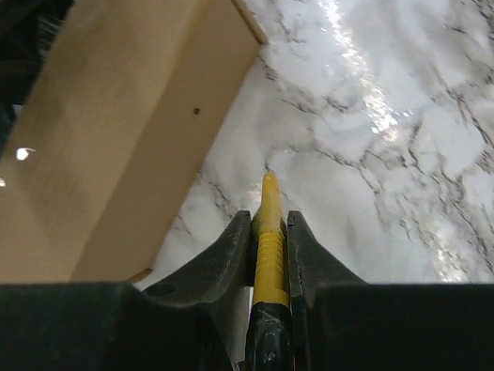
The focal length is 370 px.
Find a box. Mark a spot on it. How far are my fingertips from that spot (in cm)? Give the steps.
Where the fingertips would meet: at (271, 220), depth ≈ 14.9 cm
Box: at (155, 50), depth ≈ 15.4 cm
Forward = object depth - fingertip depth = 15.4 - 14.9 = 0.5 cm
Right of the fingertips ≈ -4.9 cm
Down from the fingertips ≈ -7.1 cm
Distance = √(forward² + right² + down²) = √(0.5² + (-4.9)² + (-7.1)²) = 8.6 cm
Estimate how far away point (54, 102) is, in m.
0.159
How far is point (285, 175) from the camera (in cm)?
23.9
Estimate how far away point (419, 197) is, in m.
0.221
